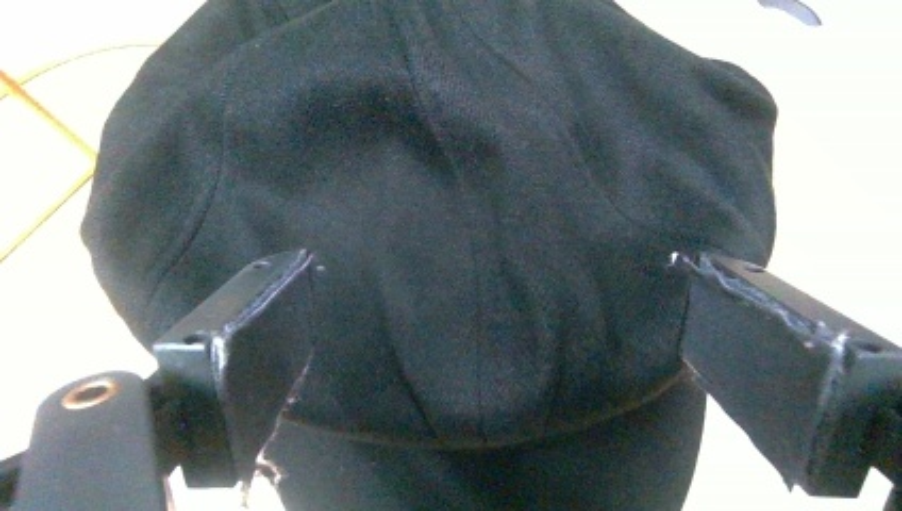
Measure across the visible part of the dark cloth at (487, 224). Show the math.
Real size: about 19.9 cm
Edges: (84, 224), (773, 224)
Size in pixels = 773 - 84 = 689 px
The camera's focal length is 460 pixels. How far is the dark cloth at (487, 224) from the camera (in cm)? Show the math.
Distance from the camera = focal length * real size / size in pixels = 460 * 19.9 / 689 = 13.3 cm
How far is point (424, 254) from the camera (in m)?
0.126
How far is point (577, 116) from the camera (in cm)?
14.6
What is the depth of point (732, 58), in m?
0.247
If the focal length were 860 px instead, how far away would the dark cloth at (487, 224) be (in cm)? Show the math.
Distance from the camera = focal length * real size / size in pixels = 860 * 19.9 / 689 = 24.8 cm
